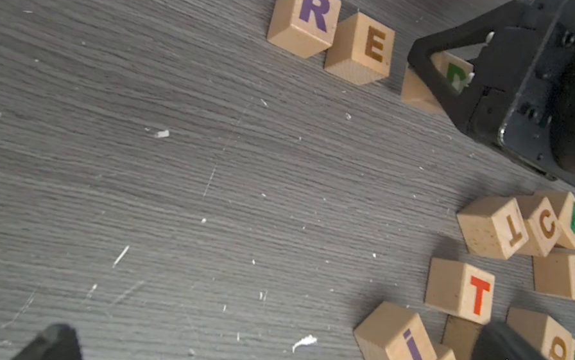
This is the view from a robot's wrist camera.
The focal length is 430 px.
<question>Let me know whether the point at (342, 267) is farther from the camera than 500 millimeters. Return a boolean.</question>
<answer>false</answer>
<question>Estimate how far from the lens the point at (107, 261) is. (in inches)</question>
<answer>8.1 inches</answer>
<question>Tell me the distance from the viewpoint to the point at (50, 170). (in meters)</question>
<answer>0.192 meters</answer>
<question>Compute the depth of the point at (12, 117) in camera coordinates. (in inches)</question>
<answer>7.2 inches</answer>
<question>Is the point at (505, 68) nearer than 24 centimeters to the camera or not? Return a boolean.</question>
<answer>true</answer>
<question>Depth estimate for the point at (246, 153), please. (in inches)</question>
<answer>9.5 inches</answer>
